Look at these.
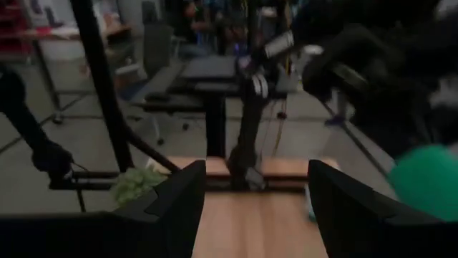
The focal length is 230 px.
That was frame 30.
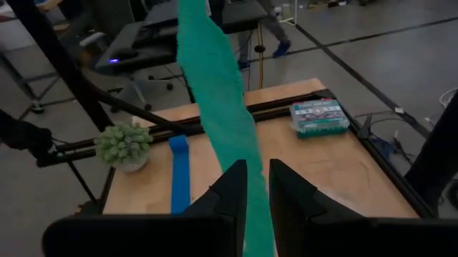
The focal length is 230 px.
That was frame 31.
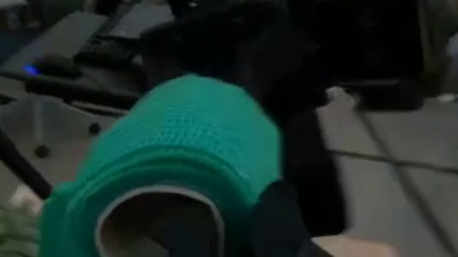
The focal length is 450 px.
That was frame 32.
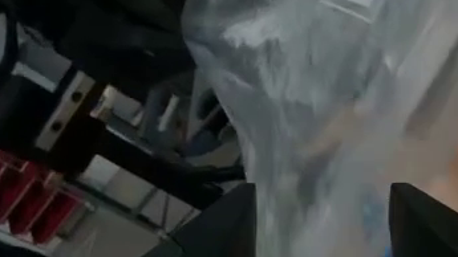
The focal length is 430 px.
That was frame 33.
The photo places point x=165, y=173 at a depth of 0.760 m.
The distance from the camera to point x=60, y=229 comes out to 5.567 m.
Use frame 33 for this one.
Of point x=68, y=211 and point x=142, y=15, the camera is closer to point x=142, y=15.
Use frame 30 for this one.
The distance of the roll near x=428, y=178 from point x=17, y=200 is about 2.394 m.
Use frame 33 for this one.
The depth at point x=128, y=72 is 0.246 m.
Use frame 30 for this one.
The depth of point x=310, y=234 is 0.645 m.
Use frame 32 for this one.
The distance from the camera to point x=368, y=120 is 3.486 m.
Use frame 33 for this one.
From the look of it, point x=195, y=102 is 1.307 m from the camera.
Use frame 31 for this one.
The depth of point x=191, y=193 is 0.616 m.
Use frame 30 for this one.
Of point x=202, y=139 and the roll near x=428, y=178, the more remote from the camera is point x=202, y=139.
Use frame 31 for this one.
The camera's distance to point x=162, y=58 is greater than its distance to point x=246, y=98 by 0.144 m.
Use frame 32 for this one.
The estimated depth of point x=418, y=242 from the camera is 2.343 m.
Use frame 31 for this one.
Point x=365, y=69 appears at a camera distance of 2.279 m.
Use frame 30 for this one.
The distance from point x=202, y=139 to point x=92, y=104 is 1.670 m.
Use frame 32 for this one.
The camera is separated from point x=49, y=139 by 2.254 m.
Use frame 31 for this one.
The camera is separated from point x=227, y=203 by 0.065 m.
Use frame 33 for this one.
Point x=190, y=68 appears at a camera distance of 0.232 m.
